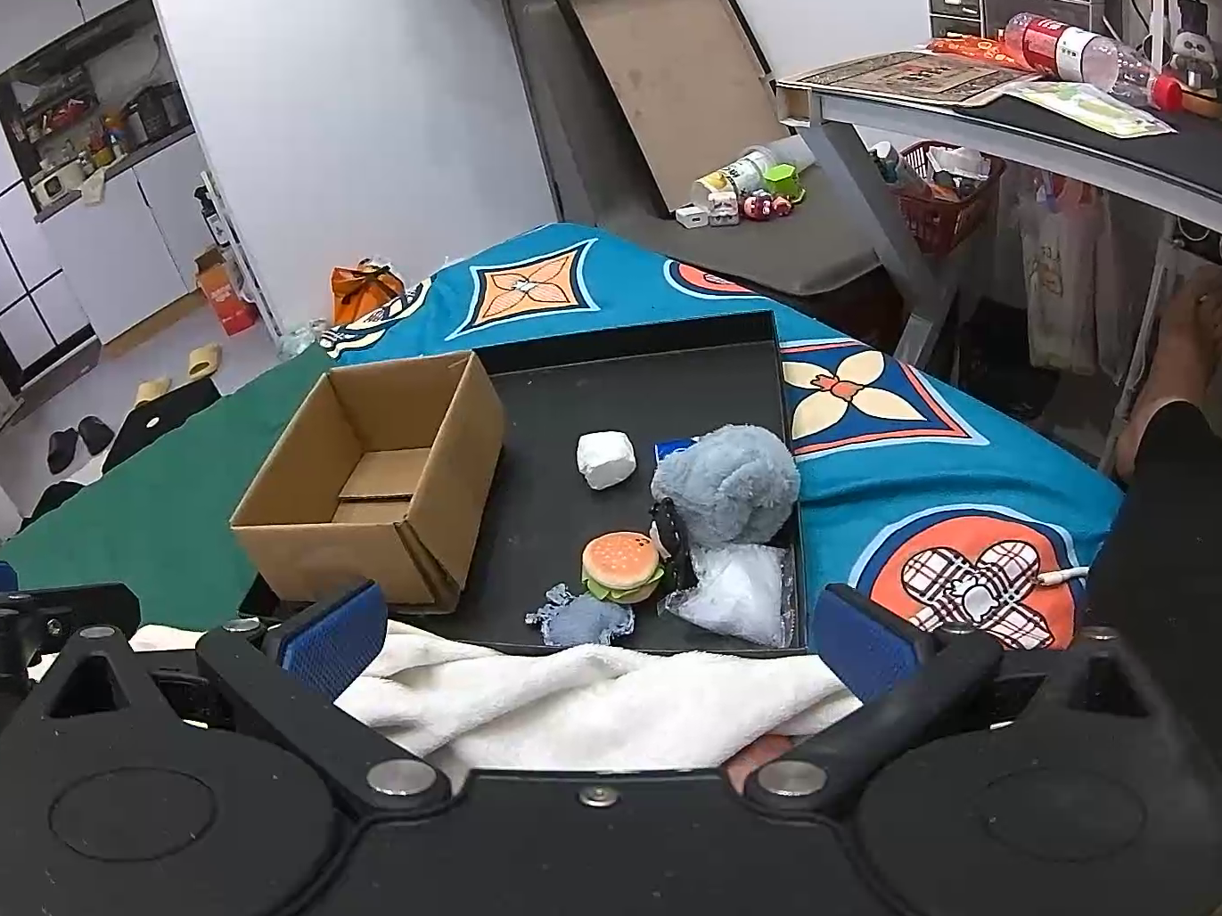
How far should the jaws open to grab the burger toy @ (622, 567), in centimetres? 5.1 centimetres
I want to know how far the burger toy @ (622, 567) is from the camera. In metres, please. 0.410 metres
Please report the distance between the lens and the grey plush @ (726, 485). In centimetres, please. 39.7 centimetres
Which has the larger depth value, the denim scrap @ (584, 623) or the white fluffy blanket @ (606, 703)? The denim scrap
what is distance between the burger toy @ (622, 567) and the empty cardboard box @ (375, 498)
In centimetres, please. 24.8 centimetres
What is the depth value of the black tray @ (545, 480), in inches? 21.2 inches
